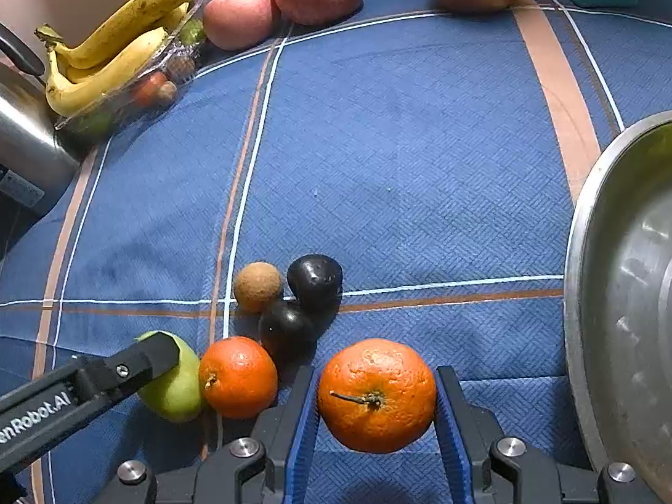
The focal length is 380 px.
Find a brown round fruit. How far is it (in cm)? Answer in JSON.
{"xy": [257, 285], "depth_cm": 18.2}
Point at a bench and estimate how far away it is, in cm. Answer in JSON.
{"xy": [405, 133], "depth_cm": 21.0}
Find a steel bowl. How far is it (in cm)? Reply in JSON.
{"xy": [651, 288], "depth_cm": 14.9}
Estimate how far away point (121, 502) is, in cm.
5.4
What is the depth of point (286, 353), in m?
0.176
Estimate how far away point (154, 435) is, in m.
0.189
